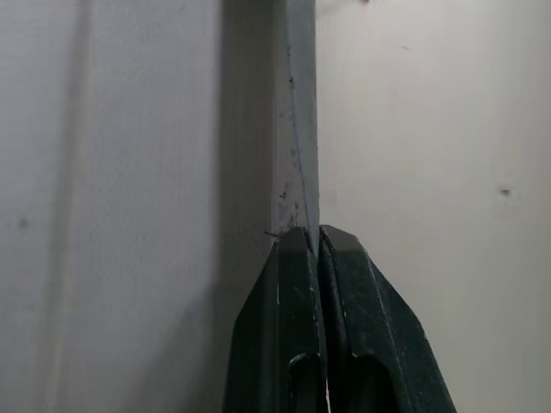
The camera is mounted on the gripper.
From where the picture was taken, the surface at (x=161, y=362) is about 97 mm away.
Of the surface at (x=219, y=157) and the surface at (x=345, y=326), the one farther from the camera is the surface at (x=219, y=157).
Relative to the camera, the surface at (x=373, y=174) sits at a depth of 121 mm.
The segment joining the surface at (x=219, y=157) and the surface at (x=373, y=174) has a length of 48 mm.
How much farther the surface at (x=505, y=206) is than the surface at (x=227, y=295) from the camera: 22 mm.
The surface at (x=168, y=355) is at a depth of 98 mm.
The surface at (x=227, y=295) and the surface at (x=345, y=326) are 48 mm apart.
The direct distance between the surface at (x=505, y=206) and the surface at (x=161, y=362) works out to 117 mm.
